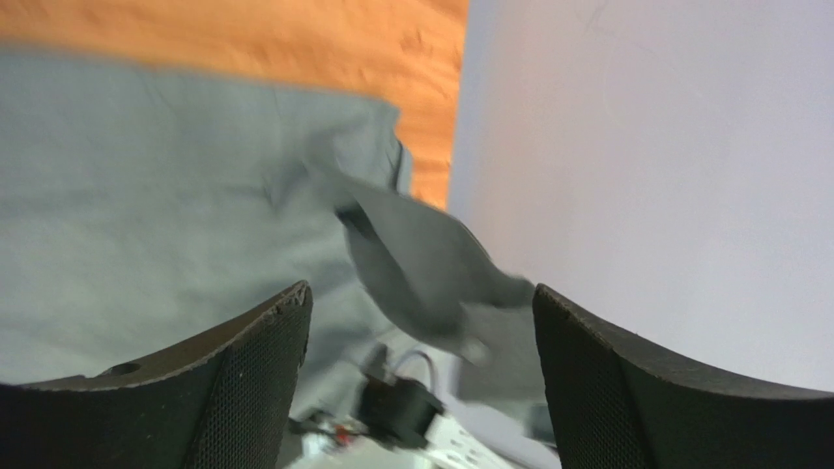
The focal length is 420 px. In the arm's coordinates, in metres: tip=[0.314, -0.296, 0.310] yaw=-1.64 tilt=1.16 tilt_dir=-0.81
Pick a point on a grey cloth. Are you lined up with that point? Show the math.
Grey cloth: at (201, 187)
Spot straight below the gripper: (90, 231)
Gap right in the image ≈ 0.083 m
Gap up in the image ≈ 0.031 m
Image right, in the arm's axes = (cos(yaw), sin(yaw)) = (cos(-1.64), sin(-1.64)) = (-0.069, -0.998)
Image up, in the arm's axes = (-sin(yaw), cos(yaw)) = (0.998, -0.069)
Move = gap right · image right + gap up · image up = 0.083 · (-0.069, -0.998) + 0.031 · (0.998, -0.069) = (0.025, -0.085) m
Goal = tip + move = (0.314, -0.296) + (0.025, -0.085) = (0.339, -0.381) m
Distance to move = √(0.025² + (-0.085)²) = 0.089 m
Lined up (within 0.02 m)? 0.089 ≥ 0.02, so no
